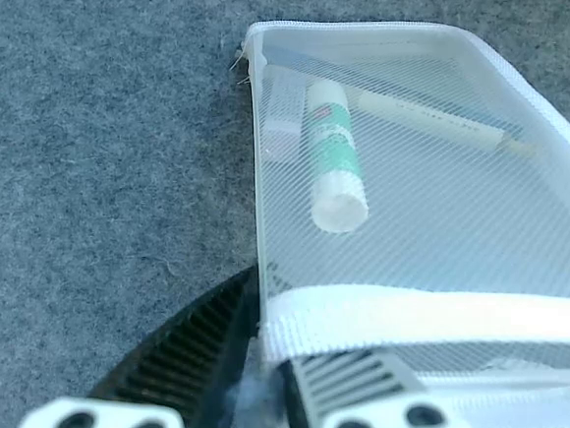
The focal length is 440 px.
> If you stretched a string from the spot at <138, 157> straight to the spot at <11, 44>, how long would it be, in inches? Just the number.
4
> What is the depth value of the spot at <11, 44>, in inches? Just the number.
10
> Please give distance of the spot at <479, 30> from the spot at <184, 294>. In inches, please. Just the number.
9
> What's the camera's distance to the spot at <184, 294>, in inches? Just the number.
9
> camera distance: the spot at <332, 13> less than the spot at <127, 375>?
no
> What's the range from the camera to the spot at <138, 157>, in inches? Just the number.
10
